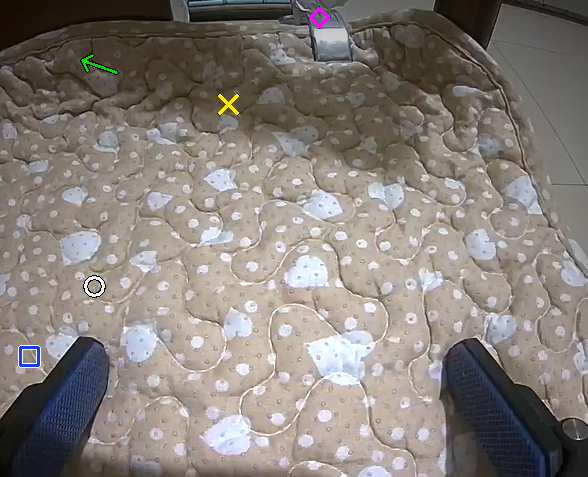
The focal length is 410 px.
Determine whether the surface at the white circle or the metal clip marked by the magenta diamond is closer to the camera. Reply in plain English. The surface at the white circle, by the look of it.
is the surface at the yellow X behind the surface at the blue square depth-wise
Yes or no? yes
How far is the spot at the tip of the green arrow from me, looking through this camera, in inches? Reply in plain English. 6.1 inches, roughly.
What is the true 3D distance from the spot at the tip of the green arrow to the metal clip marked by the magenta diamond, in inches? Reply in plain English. About 5.0 inches apart.
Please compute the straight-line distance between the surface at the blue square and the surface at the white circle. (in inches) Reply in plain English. 1.3 inches or so.
